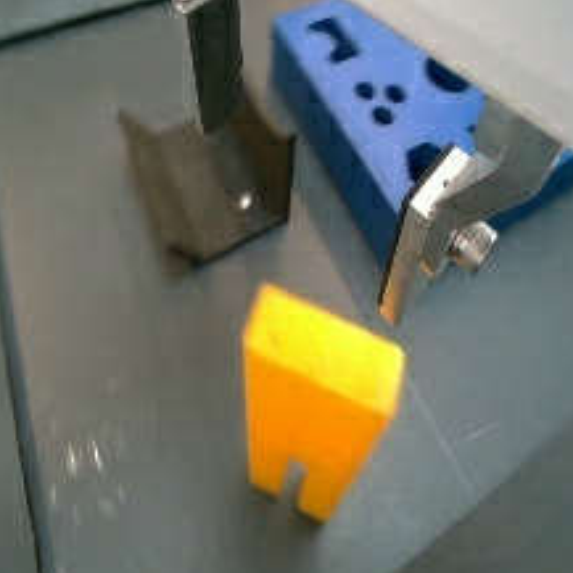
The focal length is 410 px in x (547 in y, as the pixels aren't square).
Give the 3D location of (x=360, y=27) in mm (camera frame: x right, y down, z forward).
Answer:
(71, -187, 390)

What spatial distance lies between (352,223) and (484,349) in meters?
0.128

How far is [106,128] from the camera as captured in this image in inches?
15.12

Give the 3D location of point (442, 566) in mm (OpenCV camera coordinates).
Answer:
(89, 119, 237)

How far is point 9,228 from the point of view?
0.332m

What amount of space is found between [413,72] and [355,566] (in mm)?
304

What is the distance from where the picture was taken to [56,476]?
25.9 cm

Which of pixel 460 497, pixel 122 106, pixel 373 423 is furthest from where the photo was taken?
pixel 122 106

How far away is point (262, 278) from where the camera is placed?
32.8 cm

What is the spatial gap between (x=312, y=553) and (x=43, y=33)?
47.0 cm

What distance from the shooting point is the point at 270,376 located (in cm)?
14.8

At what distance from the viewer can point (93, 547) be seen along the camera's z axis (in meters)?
0.245

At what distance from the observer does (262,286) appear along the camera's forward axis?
0.326 meters

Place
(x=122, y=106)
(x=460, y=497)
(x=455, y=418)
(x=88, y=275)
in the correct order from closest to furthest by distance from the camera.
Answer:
1. (x=460, y=497)
2. (x=455, y=418)
3. (x=88, y=275)
4. (x=122, y=106)

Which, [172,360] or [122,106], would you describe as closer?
[172,360]

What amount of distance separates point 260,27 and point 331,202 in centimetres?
20.4

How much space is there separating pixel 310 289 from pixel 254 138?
10.8cm

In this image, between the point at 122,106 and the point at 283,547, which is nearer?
the point at 283,547

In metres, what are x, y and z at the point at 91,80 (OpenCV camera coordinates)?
(-0.199, -0.158, 0.409)

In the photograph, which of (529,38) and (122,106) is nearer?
(529,38)

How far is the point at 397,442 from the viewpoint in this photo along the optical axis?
0.927ft

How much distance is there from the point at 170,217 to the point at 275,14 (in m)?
0.267

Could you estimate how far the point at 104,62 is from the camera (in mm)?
422
